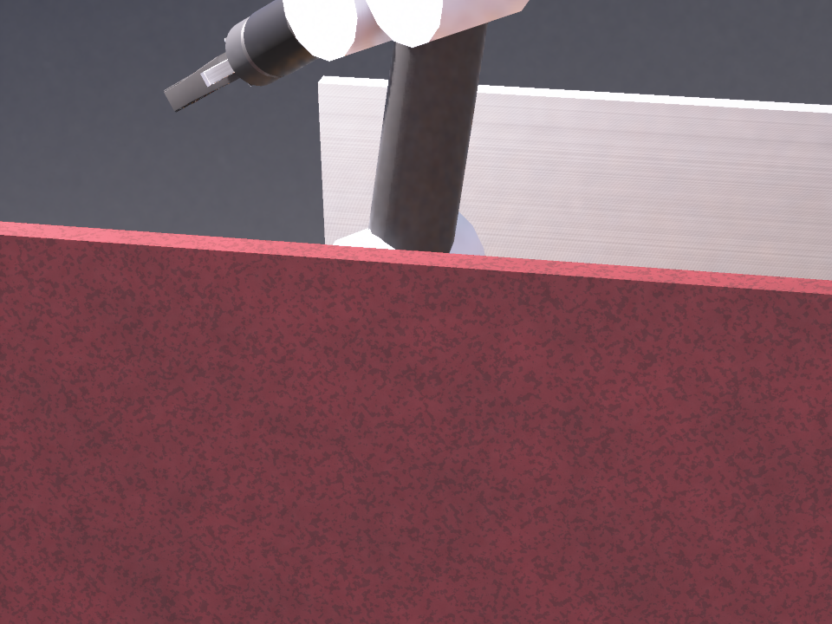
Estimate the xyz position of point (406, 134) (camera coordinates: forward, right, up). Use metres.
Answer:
(2.569, -0.008, 0.148)

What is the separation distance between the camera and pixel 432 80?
2.534 m

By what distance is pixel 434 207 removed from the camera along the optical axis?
2.606 meters

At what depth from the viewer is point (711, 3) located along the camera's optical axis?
5.799 m

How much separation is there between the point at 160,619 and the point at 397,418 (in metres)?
0.226

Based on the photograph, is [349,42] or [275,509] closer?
[275,509]

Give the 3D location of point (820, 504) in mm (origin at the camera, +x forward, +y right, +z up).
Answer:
(1826, 239, -114)

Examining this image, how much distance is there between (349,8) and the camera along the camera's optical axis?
8.383 ft

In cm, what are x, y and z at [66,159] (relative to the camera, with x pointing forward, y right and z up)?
(516.4, -58.6, 25.6)

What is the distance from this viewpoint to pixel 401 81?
2.549 meters

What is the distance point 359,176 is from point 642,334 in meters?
1.189

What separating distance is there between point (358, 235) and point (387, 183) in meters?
0.063

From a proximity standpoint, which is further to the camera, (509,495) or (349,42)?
(349,42)

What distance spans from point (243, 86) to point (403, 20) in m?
2.981

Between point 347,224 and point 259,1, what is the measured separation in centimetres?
294.2

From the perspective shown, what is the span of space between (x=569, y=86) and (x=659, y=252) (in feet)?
8.218

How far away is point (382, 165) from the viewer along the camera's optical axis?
2604 millimetres

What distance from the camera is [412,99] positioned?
100.37 inches

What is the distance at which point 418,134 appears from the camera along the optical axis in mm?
2564

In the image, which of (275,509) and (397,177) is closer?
(275,509)

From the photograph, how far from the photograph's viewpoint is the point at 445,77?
2.533 m
